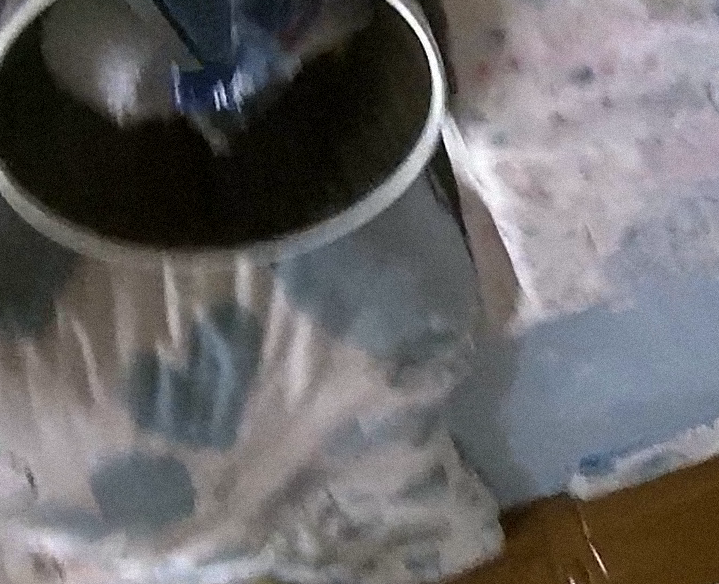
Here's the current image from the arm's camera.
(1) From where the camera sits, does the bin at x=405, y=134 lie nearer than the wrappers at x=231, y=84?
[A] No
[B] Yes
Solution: A
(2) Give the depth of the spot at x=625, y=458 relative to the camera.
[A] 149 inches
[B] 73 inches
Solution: B
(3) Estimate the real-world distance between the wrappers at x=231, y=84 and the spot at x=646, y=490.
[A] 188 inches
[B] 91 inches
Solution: B
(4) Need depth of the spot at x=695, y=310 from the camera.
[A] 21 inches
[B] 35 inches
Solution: B
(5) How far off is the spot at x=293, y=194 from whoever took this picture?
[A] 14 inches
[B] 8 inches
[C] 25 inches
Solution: A
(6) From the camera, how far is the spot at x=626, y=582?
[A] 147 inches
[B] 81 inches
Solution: B
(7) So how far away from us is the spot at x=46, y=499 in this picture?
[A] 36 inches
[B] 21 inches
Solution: B
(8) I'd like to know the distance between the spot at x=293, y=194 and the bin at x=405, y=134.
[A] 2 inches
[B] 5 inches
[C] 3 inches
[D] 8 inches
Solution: C
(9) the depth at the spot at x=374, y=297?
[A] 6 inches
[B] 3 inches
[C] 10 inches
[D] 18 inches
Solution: D
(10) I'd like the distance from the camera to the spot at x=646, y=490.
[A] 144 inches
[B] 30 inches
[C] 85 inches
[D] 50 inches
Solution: C
